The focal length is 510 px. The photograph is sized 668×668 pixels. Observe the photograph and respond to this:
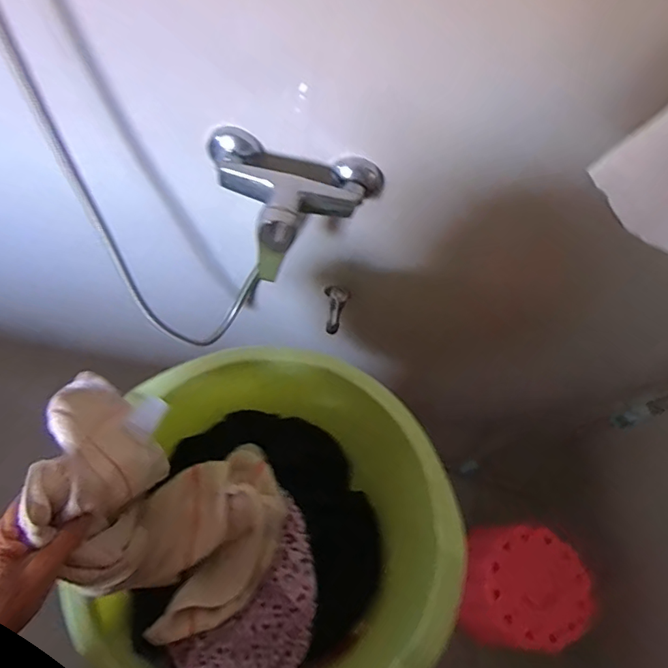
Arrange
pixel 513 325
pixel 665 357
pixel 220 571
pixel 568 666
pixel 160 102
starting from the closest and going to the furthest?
pixel 220 571 → pixel 160 102 → pixel 665 357 → pixel 513 325 → pixel 568 666

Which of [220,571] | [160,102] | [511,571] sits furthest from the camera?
[511,571]

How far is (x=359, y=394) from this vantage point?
691 millimetres

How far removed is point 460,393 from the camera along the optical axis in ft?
4.213

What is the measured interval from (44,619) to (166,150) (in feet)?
1.939

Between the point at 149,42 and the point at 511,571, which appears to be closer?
the point at 149,42

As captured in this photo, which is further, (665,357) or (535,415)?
(535,415)

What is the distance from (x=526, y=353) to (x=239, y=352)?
2.530 ft

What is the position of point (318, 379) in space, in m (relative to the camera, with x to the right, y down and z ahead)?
(-0.022, 0.062, 0.690)

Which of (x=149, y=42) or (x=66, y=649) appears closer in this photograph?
(x=66, y=649)

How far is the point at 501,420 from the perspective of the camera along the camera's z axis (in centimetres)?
123.8

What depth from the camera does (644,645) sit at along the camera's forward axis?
50.38 inches

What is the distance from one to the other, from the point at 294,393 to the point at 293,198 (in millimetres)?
263

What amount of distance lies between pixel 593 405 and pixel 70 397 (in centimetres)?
99.2

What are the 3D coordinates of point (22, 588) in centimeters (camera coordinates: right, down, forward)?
(-25.6, 20.9, 42.1)

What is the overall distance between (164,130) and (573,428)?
3.242 ft

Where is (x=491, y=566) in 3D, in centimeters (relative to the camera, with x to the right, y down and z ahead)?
(32.5, 47.9, 105.6)

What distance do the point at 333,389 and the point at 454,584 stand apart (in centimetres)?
27.7

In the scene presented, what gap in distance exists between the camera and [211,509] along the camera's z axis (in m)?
0.613

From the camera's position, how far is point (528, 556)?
3.492 ft

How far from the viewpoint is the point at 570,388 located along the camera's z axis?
111.1 cm

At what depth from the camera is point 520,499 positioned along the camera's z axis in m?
1.229

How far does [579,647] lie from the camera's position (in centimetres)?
142.4
